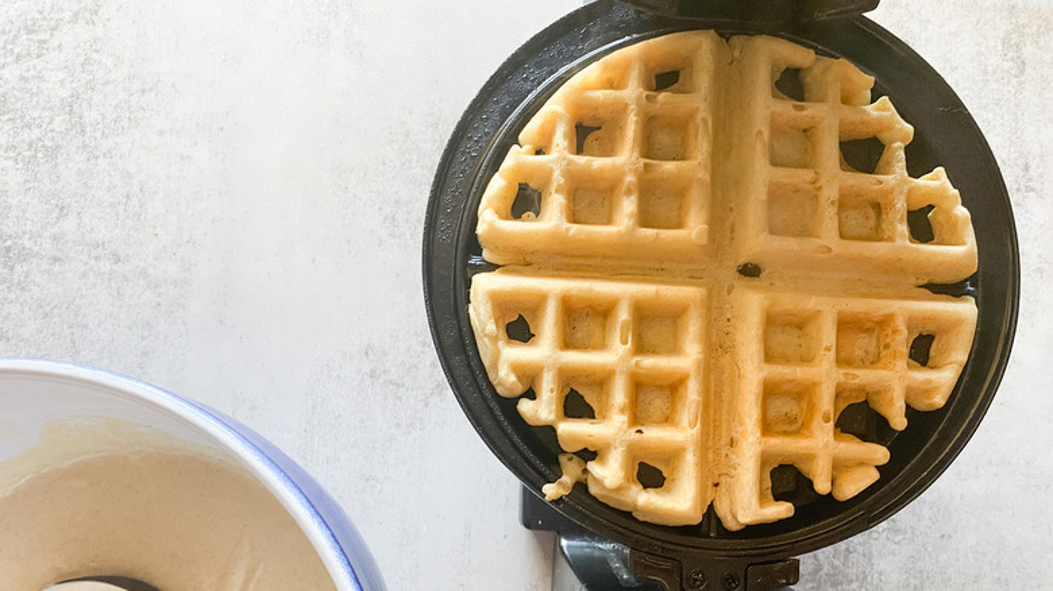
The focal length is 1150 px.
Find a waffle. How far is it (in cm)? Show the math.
Pixel: (720, 278)
Edge pixels: (473, 286), (975, 266)
Span in the image = √((975 − 473)² + (286 − 266)²) = 502 px
Physical span ≈ 17.5 cm
Depth = focal length × physical span ÷ span in the image = 1150 × 17.5 ÷ 502 = 40.1 cm
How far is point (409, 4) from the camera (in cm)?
53.6
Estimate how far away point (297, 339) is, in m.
0.521
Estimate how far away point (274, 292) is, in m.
0.525
